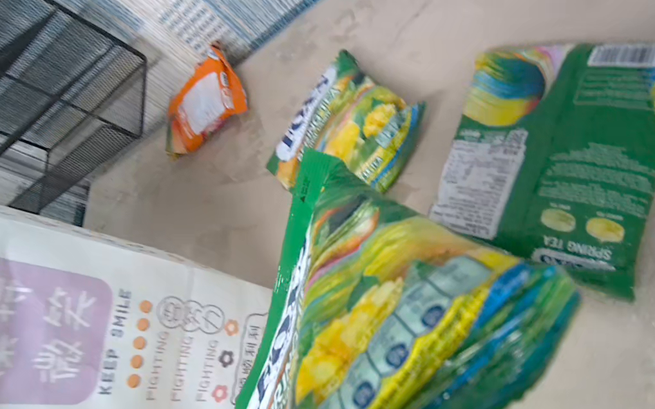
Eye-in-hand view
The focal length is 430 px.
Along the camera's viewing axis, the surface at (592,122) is 26.7 centimeters out.
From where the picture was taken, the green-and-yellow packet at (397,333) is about 8.3 centimeters away.
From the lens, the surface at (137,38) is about 61.2 centimeters away.
